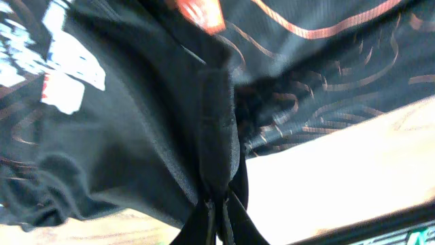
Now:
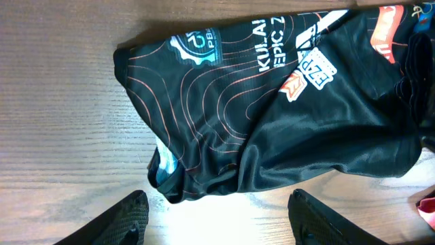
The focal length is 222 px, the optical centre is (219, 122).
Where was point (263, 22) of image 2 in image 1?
out of view
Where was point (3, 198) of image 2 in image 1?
out of view
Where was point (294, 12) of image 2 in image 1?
out of view
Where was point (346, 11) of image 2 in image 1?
out of view
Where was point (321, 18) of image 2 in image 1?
out of view
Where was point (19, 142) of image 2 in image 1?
out of view
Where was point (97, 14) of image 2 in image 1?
out of view
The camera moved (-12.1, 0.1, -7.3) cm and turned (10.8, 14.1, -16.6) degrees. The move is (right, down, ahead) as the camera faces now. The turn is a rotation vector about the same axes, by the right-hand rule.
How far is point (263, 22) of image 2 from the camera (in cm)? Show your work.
Same point in image 1: out of view, so can't triangulate
Depth by eye: about 19.3 cm
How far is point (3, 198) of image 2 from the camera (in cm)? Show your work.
Same point in image 1: out of view, so can't triangulate
Depth by eye: about 21.9 cm
